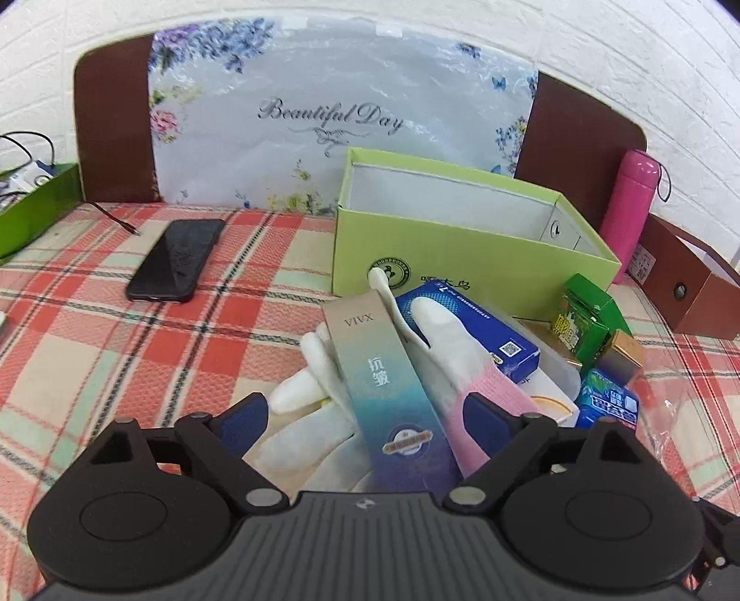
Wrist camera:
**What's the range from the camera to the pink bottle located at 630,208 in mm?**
Approx. 359 mm

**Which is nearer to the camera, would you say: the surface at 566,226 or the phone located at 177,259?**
The phone located at 177,259

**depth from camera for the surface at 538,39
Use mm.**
Approx. 301 mm

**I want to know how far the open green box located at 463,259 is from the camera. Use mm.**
Approx. 272 mm

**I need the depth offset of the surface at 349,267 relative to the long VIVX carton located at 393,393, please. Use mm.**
Approx. 108 mm

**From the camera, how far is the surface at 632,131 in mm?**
Approx. 339 mm

